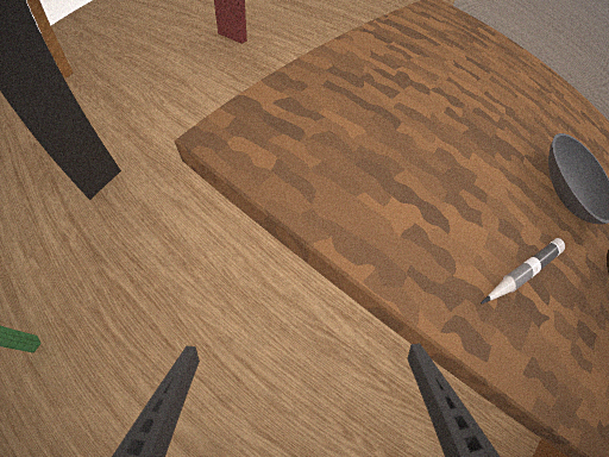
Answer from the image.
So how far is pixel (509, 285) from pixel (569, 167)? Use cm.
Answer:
18.9 centimeters
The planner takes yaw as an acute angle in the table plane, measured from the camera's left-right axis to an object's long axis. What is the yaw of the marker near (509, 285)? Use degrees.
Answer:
22°
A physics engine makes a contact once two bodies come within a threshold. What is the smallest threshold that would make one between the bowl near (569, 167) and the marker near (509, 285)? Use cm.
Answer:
3.6 centimeters
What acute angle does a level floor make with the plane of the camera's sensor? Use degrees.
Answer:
26°
